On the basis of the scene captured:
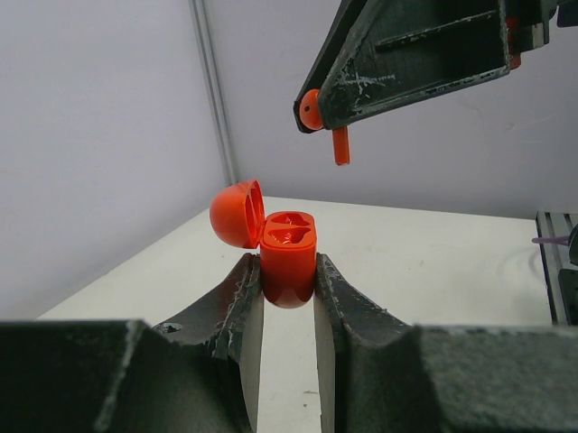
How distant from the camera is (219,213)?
12.6 cm

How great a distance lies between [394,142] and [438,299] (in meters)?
0.381

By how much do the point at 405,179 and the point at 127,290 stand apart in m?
0.596

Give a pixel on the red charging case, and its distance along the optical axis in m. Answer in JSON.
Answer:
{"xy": [289, 274], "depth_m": 0.121}

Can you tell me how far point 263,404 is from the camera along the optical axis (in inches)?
14.77

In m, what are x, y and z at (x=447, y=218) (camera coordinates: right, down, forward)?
(0.311, -0.002, 0.694)

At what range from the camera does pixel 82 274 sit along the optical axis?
2.132 ft

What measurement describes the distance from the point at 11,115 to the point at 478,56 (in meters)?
0.635

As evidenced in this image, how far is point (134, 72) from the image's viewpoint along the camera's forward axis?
70.0 centimetres

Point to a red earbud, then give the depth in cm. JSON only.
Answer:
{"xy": [340, 144], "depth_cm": 14.1}

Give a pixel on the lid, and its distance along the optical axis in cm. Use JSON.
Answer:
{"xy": [237, 215], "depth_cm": 12.2}

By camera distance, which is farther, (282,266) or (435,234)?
(435,234)

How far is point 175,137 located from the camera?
2.662 ft

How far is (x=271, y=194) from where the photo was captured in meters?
0.961

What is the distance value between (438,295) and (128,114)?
25.64 inches

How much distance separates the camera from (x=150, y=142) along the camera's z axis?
753 millimetres

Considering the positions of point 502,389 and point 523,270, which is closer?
point 502,389

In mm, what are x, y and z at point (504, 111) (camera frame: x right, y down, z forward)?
(390, -197, 636)

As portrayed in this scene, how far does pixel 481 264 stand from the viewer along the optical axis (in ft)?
1.793

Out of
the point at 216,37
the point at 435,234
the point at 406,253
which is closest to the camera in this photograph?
the point at 406,253
